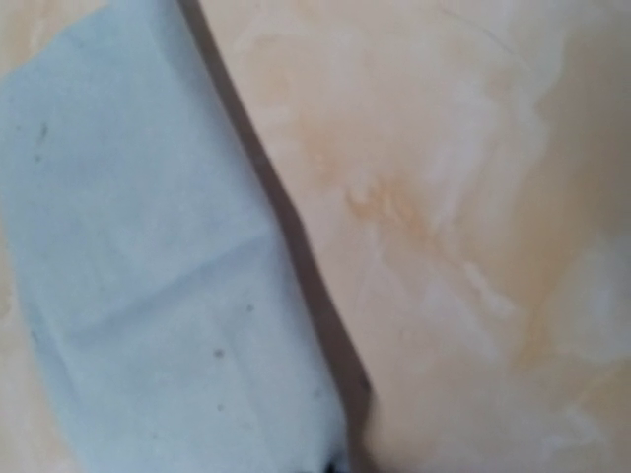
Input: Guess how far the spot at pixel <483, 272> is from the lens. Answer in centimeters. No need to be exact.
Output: Looking through the camera, the spot at pixel <483, 272> is about 9 centimeters away.
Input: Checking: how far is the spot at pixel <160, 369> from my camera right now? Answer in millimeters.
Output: The camera sees the spot at pixel <160, 369> at a depth of 104 millimeters.
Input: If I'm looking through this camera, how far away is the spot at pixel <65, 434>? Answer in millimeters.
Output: Seen from the camera, the spot at pixel <65, 434> lies at a depth of 111 millimeters.
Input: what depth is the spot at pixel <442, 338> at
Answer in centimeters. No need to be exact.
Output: Seen from the camera, the spot at pixel <442, 338> lies at a depth of 9 centimeters.
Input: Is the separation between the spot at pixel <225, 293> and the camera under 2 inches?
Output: no
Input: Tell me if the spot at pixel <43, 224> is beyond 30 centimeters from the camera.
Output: no
